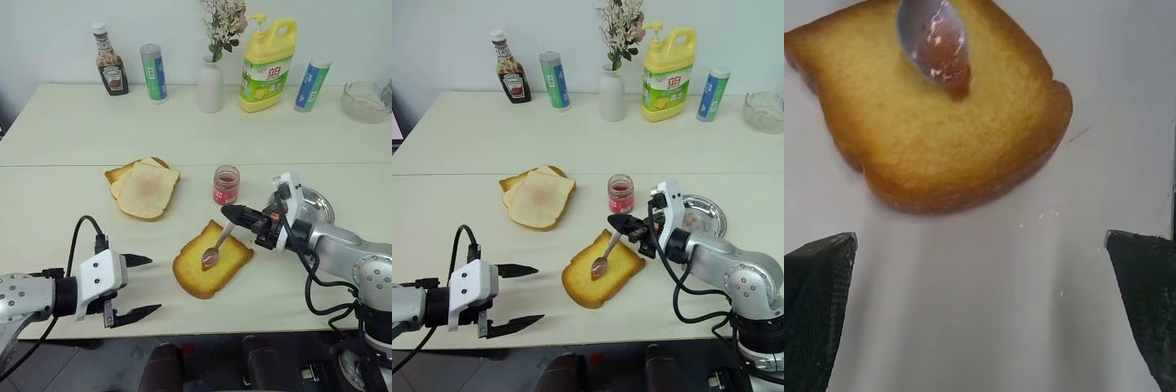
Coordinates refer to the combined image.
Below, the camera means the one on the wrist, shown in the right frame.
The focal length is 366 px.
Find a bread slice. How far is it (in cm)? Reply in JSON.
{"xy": [933, 127], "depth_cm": 15.4}
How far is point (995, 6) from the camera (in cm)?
18.8
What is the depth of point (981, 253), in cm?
14.9
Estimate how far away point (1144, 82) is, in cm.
18.3
